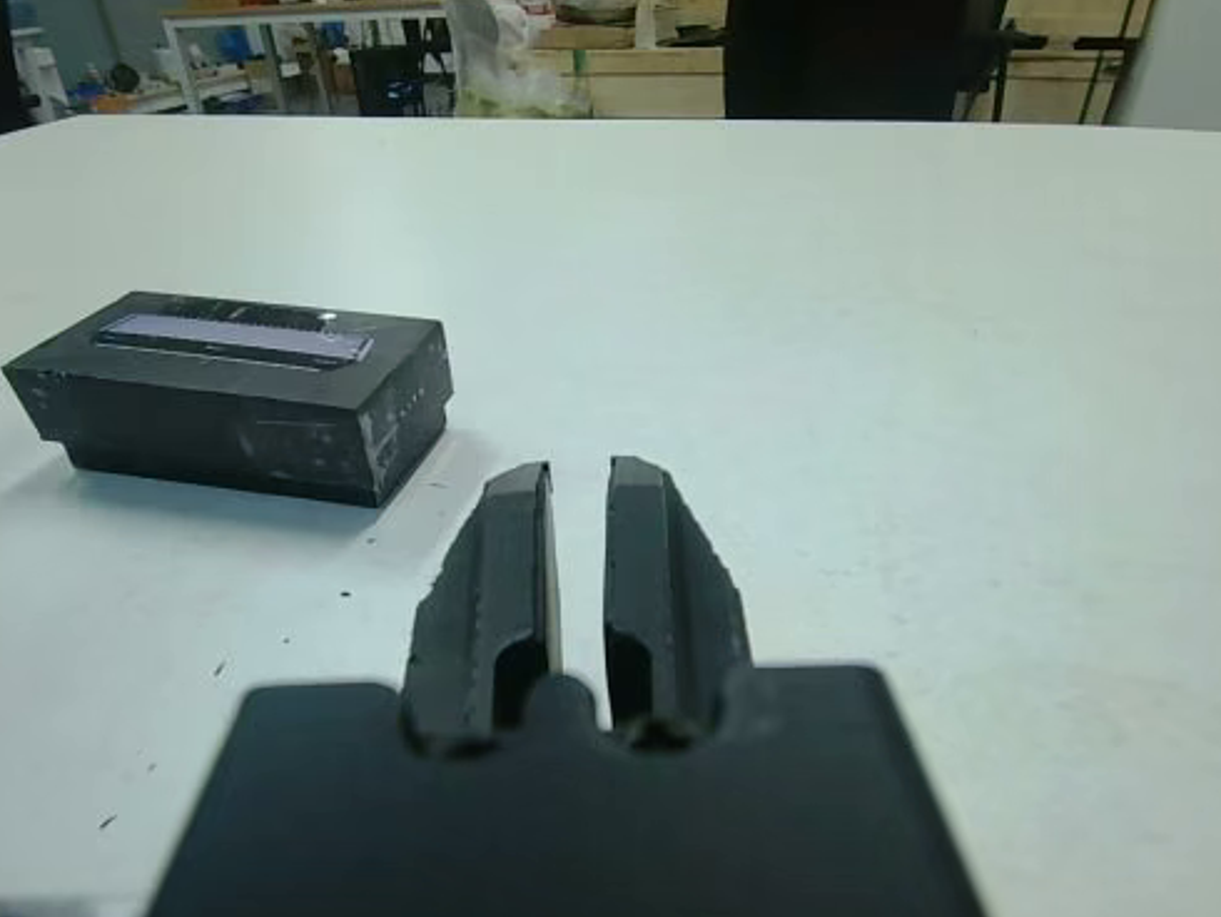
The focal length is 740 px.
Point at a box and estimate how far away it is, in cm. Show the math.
Pixel: (210, 392)
Opposite edges: (6, 372), (444, 417)
Size in pixels = sqrt((444 - 6)^2 + (417 - 372)^2) = 440 px
Real size: about 12.8 cm
Depth = focal length * real size / size in pixels = 740 * 12.8 / 440 = 21.5 cm
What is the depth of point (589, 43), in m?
2.49
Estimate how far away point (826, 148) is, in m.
0.56
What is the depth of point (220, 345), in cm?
22.6
